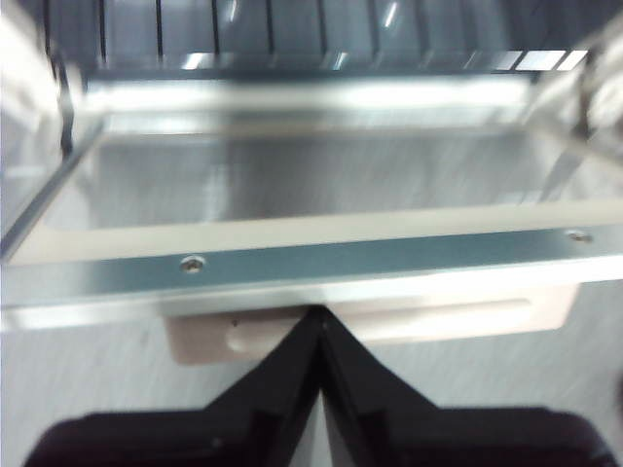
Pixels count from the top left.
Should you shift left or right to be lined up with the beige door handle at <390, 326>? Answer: right
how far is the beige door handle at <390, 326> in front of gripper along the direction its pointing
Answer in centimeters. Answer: 2.8 centimetres
